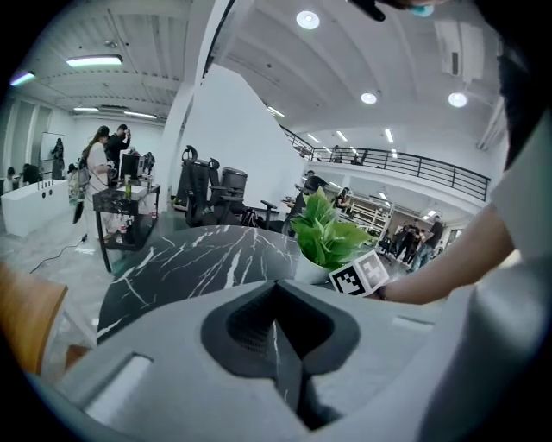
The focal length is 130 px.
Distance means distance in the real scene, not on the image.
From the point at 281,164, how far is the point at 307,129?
301.9 cm

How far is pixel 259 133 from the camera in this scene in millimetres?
3175

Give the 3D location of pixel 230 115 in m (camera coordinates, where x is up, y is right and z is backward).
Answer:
(2.535, -1.104, -2.583)

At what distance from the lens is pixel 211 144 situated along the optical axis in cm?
256.9

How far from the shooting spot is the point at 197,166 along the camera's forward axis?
6.984 ft

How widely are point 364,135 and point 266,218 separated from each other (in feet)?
18.52

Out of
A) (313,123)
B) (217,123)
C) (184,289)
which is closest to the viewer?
(184,289)

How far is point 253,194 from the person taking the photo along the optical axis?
140.43 inches

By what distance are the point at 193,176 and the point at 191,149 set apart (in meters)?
0.26

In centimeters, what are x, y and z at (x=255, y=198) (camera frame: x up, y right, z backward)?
(58.0, -58.1, -365.5)

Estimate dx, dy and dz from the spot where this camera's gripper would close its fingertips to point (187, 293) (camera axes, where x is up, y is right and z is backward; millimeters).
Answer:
(-92, -182, -98)

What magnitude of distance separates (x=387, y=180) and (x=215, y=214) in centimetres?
538.3

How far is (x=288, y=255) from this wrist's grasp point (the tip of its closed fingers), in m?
0.40

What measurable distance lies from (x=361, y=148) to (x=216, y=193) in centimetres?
609.0

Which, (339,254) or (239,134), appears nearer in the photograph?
(339,254)

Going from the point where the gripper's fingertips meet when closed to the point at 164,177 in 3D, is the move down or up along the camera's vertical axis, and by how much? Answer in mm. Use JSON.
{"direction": "up", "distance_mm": 776}

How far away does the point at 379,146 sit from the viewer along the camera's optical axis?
402.8 cm

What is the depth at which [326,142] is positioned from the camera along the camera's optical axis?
555.3 centimetres

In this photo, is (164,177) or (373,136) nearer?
(164,177)

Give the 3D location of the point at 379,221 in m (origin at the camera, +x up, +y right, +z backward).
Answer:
(-0.084, 4.059, -4.370)

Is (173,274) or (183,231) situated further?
(183,231)

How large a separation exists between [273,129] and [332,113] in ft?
10.06

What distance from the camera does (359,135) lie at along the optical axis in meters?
4.29

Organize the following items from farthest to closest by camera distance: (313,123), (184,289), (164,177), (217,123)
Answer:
(313,123)
(217,123)
(164,177)
(184,289)

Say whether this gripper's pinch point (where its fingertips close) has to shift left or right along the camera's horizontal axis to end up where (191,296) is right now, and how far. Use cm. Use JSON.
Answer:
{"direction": "left", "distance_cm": 17.1}

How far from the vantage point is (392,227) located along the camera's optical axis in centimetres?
406.9

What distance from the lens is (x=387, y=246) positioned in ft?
9.73
